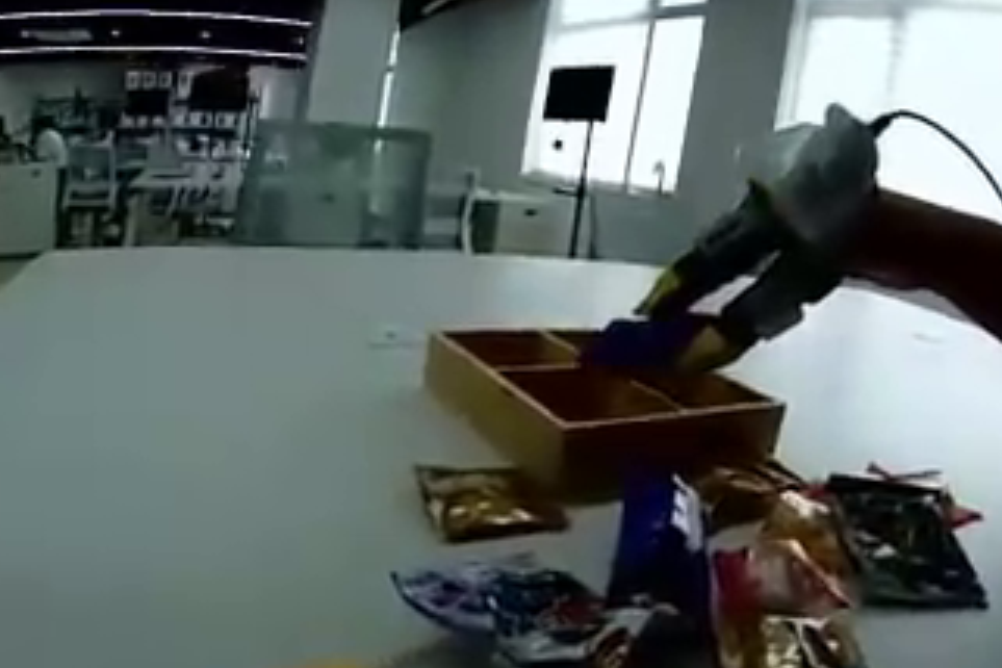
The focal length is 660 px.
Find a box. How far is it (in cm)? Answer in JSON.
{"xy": [600, 435], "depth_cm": 38.3}
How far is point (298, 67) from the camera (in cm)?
512.1
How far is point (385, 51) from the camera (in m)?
4.957
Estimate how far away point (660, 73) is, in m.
3.581
